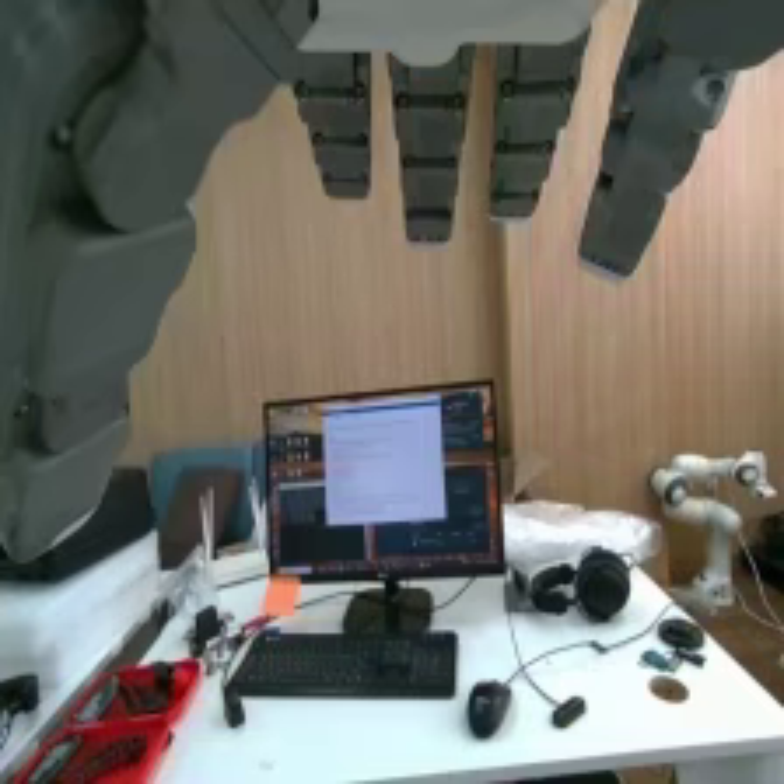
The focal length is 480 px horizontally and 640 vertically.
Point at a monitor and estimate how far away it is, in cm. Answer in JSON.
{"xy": [390, 488], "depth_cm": 108.1}
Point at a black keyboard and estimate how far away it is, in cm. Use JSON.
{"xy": [274, 666], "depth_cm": 95.8}
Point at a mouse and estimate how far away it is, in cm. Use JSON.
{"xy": [488, 705], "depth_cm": 77.6}
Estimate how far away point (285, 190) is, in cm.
265.5
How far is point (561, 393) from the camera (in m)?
2.521
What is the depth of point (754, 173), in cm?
260.8
